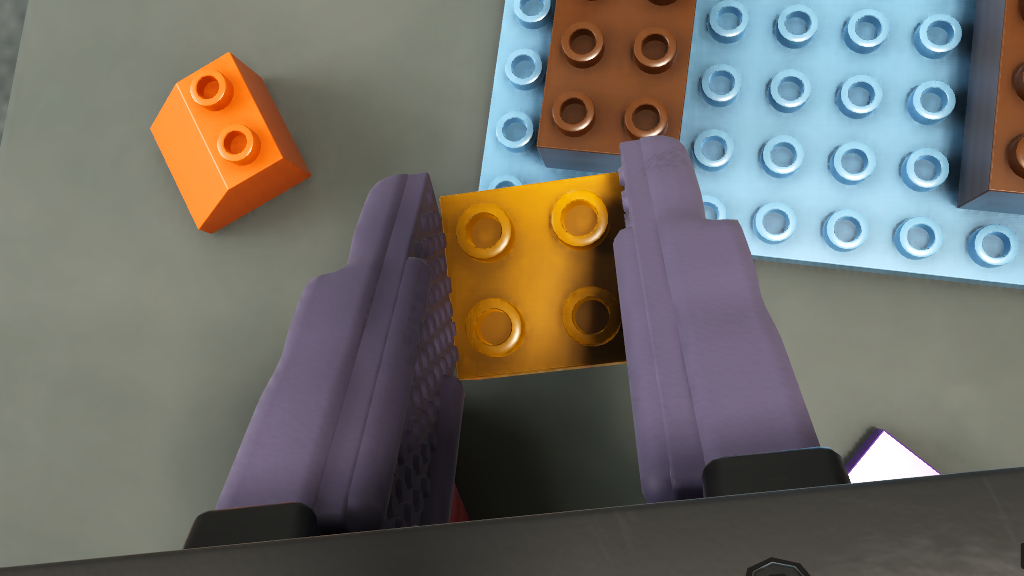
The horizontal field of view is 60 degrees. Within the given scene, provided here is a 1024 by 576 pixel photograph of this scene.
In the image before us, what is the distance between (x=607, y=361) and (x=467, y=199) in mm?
36

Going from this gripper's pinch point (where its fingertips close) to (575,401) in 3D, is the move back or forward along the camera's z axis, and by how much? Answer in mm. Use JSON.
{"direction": "forward", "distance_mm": 64}

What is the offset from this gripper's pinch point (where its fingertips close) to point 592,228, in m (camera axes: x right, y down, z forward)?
(0.009, 0.001, -0.007)

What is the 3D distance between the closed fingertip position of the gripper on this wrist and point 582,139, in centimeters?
5.2

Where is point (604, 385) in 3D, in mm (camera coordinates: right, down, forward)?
(23, 24, 217)

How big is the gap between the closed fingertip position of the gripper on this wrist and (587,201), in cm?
1.3

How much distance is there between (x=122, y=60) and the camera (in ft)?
0.81

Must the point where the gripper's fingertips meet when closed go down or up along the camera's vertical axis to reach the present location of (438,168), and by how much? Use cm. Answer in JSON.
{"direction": "up", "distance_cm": 2.0}

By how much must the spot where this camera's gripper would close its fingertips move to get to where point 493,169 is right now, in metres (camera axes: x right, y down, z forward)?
(-0.009, -0.019, 0.067)

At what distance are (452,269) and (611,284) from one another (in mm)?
27

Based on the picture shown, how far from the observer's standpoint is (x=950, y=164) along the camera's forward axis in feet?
0.67

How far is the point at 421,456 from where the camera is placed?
0.12m

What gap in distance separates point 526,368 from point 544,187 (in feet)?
0.10

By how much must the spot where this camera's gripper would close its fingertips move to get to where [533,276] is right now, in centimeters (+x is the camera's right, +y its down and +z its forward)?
(-0.1, 0.9, -0.5)

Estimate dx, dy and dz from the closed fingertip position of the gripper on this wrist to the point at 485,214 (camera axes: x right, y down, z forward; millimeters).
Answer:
(-9, -2, -6)

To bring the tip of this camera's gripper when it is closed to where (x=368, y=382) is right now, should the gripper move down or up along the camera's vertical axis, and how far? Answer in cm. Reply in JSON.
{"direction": "down", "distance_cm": 2.1}

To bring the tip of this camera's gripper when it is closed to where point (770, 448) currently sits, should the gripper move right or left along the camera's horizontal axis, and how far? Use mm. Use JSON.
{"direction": "right", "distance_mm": 20}

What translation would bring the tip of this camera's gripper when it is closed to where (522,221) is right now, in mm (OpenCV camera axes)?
(-2, -1, -4)

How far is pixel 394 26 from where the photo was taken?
235 mm

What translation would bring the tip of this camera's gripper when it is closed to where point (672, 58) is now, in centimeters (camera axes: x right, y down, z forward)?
(3.1, -4.0, 4.0)
